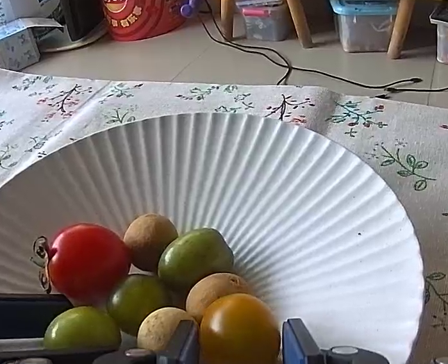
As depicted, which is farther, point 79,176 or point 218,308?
point 79,176

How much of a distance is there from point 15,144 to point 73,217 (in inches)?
5.99

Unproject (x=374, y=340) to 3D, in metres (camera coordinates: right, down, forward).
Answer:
(0.050, 0.053, 0.148)

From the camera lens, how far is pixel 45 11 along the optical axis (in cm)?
149.8

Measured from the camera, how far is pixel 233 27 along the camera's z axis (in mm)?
1246

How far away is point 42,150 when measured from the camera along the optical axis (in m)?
0.34

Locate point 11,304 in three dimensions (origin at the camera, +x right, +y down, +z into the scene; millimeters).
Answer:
(-82, 45, 165)

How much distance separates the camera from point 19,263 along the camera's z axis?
0.703ft

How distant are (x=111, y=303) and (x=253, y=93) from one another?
0.21m

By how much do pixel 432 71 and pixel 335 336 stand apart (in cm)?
101.1

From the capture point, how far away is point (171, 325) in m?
0.17

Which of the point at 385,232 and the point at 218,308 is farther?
the point at 385,232

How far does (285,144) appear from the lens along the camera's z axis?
9.49 inches

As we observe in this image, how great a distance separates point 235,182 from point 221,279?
0.07 m

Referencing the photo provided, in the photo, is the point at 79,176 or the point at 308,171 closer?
the point at 308,171

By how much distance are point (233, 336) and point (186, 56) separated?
3.749 ft

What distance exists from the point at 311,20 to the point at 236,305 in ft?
3.71

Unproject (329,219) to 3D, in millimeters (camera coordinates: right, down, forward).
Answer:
(46, 16, 207)

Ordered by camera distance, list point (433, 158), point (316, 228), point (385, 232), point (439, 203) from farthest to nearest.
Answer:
1. point (433, 158)
2. point (439, 203)
3. point (316, 228)
4. point (385, 232)

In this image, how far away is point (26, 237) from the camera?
22.4 centimetres

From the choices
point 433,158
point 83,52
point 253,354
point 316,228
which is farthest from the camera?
point 83,52

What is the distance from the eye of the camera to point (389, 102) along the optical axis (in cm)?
31.5

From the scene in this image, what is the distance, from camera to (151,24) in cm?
134.5
